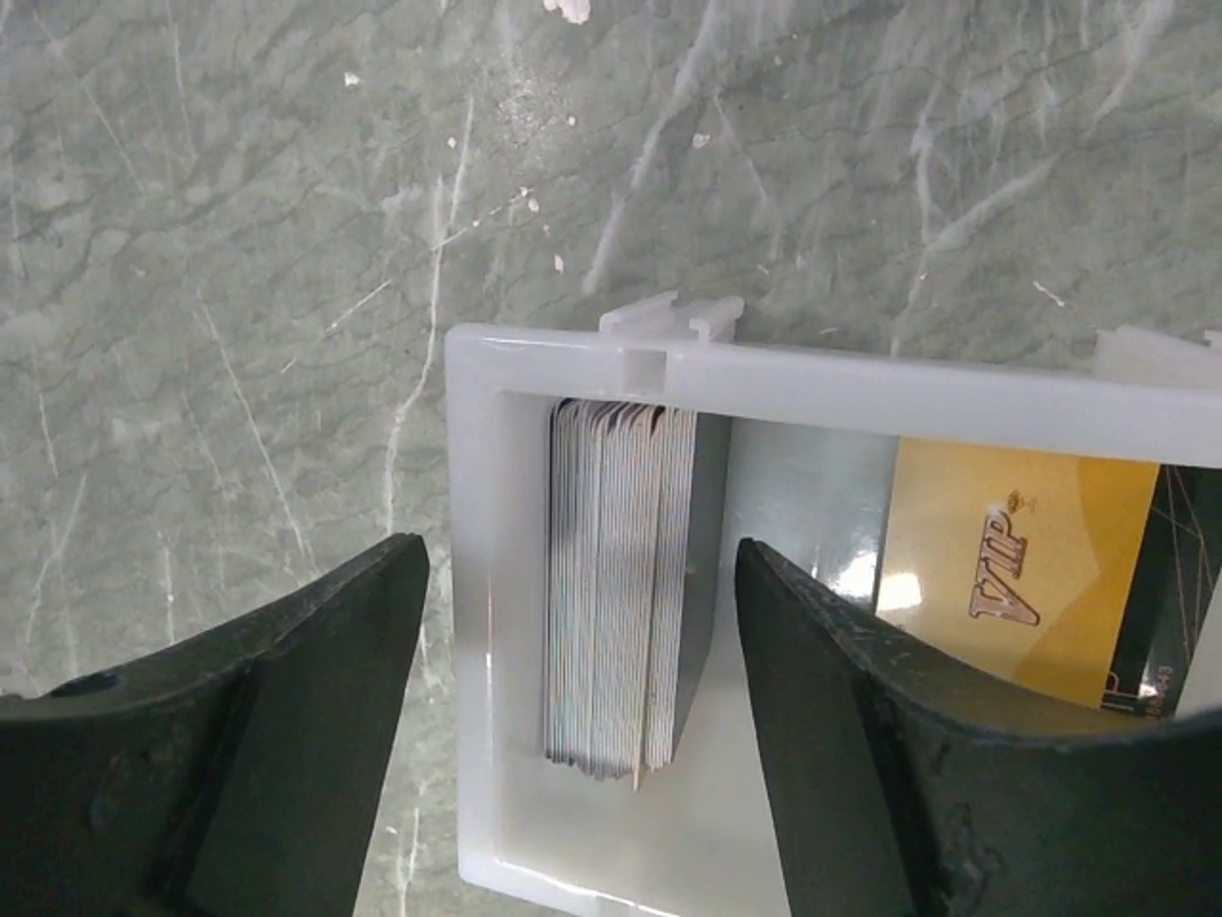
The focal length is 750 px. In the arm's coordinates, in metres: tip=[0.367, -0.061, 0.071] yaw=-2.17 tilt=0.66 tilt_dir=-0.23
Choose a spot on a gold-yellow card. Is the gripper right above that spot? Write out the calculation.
Gold-yellow card: pixel (1012, 549)
Spot straight below the gripper: (615, 557)
Offset right in the picture: about 0.081 m
Offset up in the picture: about -0.007 m
Picture right, in the arm's axes = (cos(yaw), sin(yaw)) = (cos(-2.17), sin(-2.17)) = (-0.564, -0.826)
Picture up, in the arm's axes = (-sin(yaw), cos(yaw)) = (0.826, -0.564)
Move = offset right * picture right + offset up * picture up = 0.081 * (-0.564, -0.826) + (-0.007) * (0.826, -0.564) = (-0.051, -0.063) m
Goal = tip + move = (0.367, -0.061) + (-0.051, -0.063) = (0.316, -0.124) m
Length of the move = sqrt((-0.051)^2 + (-0.063)^2) = 0.081 m
Lined up (within 0.02 m)? 0.081 >= 0.02, so no
